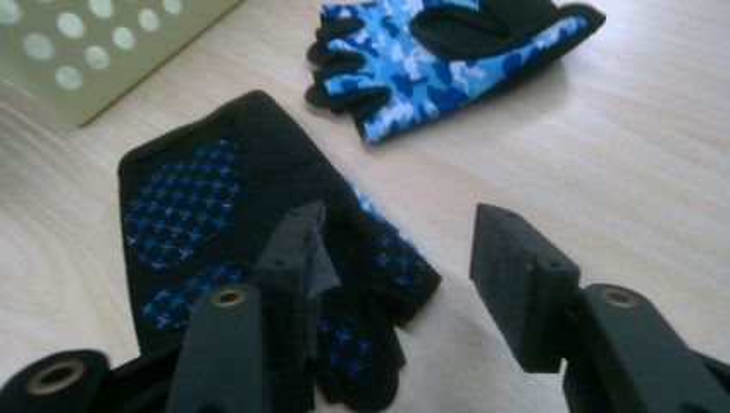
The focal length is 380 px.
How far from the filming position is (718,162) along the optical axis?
0.138 m

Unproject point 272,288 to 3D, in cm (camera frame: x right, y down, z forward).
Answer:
(-1.7, 1.5, 6.9)

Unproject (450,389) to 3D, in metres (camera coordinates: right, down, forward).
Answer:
(0.025, 0.053, 0.108)

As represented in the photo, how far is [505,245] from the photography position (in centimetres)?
8.2

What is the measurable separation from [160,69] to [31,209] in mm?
88

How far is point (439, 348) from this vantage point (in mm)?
114

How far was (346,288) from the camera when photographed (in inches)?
4.43

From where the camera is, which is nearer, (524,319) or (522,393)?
(524,319)

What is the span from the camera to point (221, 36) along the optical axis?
0.665 ft

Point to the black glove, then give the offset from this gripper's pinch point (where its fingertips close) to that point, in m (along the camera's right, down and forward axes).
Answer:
[222, 224], offset (-0.058, 0.000, 0.018)

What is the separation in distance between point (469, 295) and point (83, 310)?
5.24 inches

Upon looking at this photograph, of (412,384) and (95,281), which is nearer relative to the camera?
(412,384)

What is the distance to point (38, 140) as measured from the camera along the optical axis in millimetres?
175

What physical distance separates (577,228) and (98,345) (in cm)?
16.7

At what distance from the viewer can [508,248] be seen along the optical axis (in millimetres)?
80

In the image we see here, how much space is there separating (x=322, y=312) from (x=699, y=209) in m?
0.134

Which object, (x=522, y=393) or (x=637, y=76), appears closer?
(x=522, y=393)

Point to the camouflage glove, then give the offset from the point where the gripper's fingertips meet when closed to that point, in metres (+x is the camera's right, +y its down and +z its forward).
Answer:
(448, 52), offset (0.027, -0.071, 0.044)

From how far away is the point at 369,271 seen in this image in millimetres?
118
